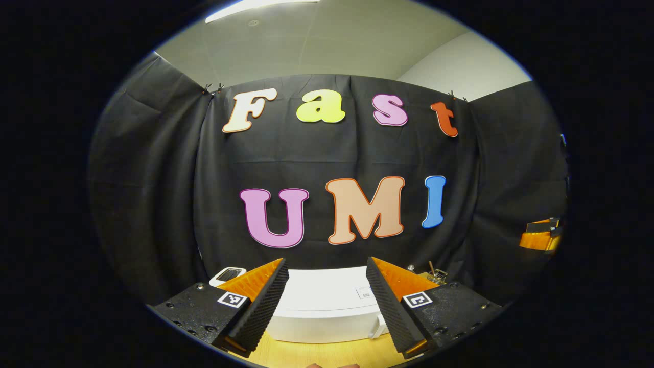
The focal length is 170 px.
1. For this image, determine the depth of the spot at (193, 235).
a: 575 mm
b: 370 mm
a
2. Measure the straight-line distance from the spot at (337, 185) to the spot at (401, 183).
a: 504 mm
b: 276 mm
b
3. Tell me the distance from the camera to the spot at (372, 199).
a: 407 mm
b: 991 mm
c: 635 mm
c
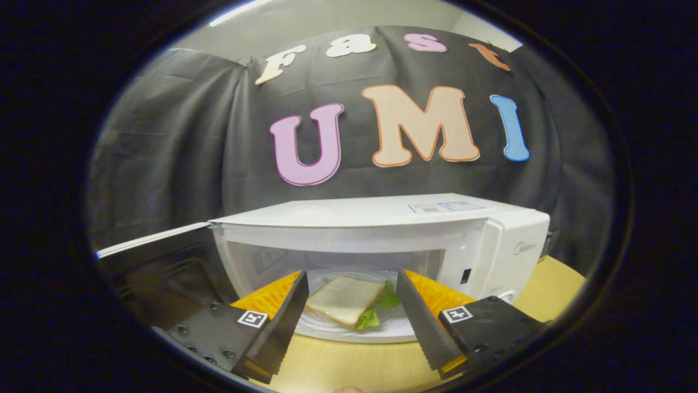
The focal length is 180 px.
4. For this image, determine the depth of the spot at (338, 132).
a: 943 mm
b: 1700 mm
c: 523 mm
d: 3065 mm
c
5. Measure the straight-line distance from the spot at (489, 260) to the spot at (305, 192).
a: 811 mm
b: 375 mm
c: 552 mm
c
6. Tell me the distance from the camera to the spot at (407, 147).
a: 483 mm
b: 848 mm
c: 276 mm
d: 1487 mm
a
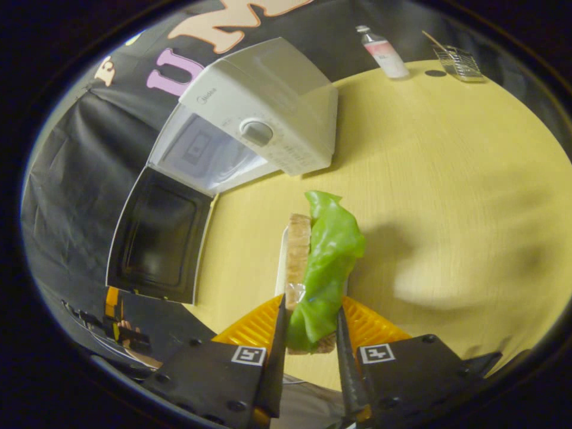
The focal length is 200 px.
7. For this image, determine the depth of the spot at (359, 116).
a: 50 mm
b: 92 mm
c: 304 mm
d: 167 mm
c
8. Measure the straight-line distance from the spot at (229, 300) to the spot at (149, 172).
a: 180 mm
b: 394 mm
b
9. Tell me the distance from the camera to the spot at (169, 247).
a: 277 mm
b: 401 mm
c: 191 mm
b
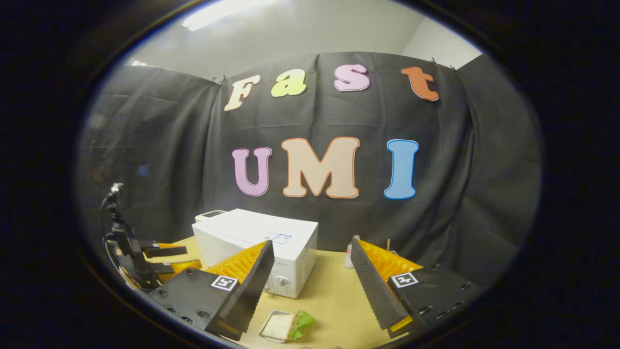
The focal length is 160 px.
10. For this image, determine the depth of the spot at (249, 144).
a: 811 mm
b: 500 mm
a
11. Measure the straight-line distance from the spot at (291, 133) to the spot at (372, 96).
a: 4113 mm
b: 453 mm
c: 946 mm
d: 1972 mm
b
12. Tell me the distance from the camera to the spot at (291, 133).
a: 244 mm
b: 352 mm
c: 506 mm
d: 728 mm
d
